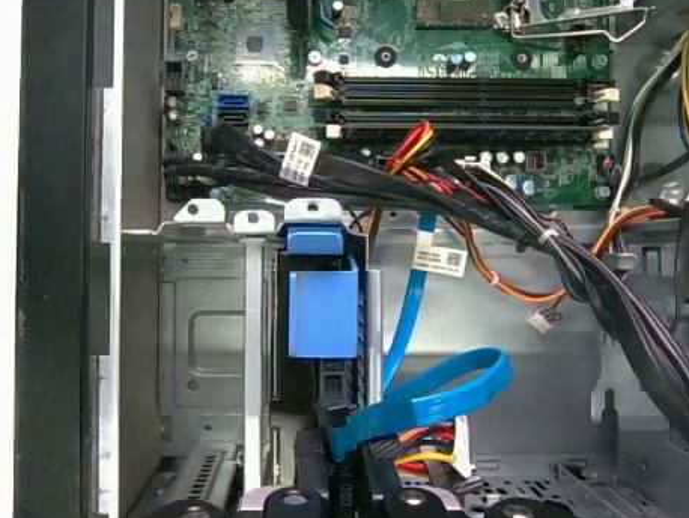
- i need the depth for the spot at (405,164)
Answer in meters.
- Roughly 0.262 m from the viewpoint.
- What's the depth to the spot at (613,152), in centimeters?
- The spot at (613,152) sits about 33.9 cm away.
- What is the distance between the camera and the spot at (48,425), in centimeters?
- The spot at (48,425) sits about 15.9 cm away.
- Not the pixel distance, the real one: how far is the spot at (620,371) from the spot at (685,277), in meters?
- About 0.056 m apart.
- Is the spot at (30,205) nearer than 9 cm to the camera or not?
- no
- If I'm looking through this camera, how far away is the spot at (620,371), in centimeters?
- 29.1 cm or so.
